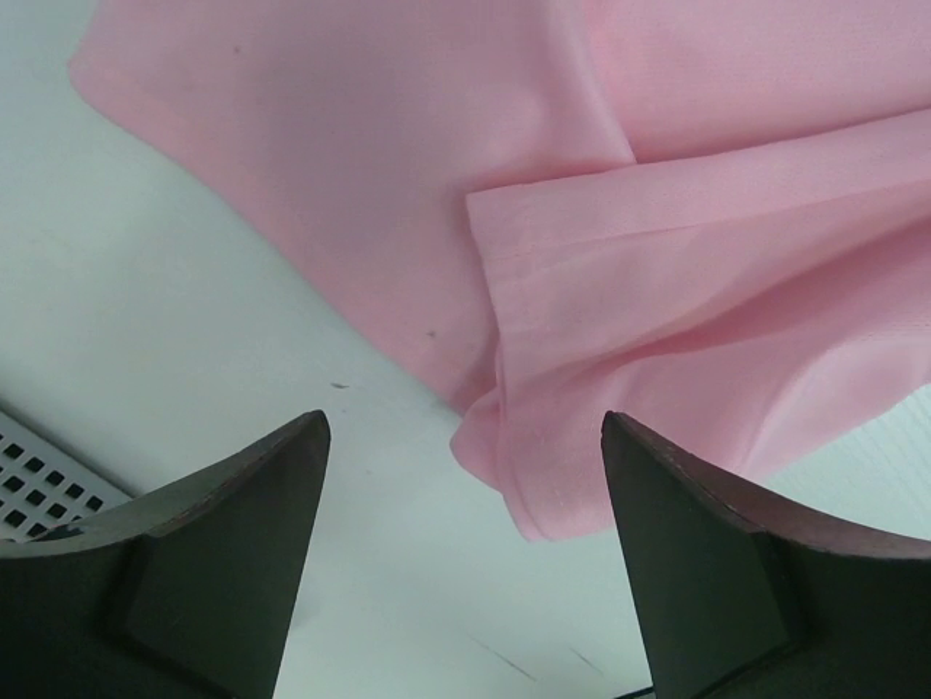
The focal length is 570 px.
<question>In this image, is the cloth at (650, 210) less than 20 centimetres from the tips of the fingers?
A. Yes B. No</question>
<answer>A</answer>
